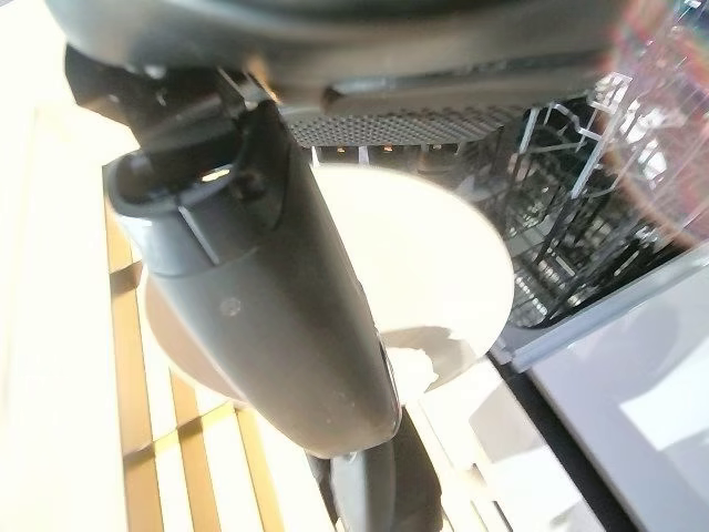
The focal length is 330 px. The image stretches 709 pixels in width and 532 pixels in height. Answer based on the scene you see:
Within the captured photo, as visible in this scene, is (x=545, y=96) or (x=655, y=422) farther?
(x=655, y=422)

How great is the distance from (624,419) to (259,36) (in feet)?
1.188

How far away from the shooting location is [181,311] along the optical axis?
6.3cm

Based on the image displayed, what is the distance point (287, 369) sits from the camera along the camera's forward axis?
7.1cm

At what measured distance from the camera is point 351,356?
7.8 cm

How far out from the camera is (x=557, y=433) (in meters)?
0.277

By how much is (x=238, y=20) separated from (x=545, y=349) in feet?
1.172

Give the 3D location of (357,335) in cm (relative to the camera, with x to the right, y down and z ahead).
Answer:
(0.1, 1.3, 7.7)

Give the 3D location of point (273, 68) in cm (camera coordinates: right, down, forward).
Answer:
(-1.1, -2.9, 4.6)

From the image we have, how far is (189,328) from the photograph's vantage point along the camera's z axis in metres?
0.065

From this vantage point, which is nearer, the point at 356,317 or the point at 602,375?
the point at 356,317

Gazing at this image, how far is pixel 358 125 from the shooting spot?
0.075 m

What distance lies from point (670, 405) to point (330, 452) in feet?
1.065

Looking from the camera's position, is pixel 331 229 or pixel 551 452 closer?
pixel 331 229

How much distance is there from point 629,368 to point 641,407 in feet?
0.109

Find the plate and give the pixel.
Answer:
(438,261)

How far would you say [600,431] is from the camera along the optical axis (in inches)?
10.73

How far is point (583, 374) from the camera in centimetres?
30.0
